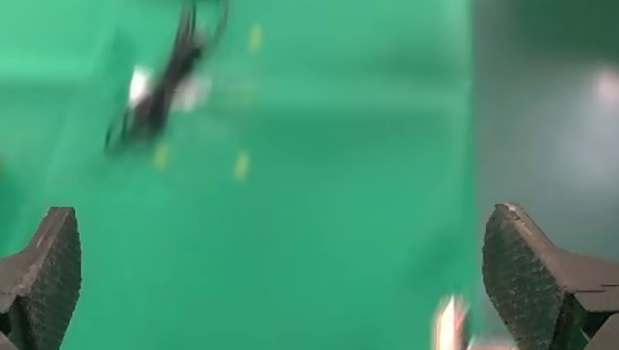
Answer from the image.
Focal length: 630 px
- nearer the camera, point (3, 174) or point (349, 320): Point (349, 320)
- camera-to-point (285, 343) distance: 47.2 cm
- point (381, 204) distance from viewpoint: 54.2 cm
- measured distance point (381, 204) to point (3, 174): 35.0 cm
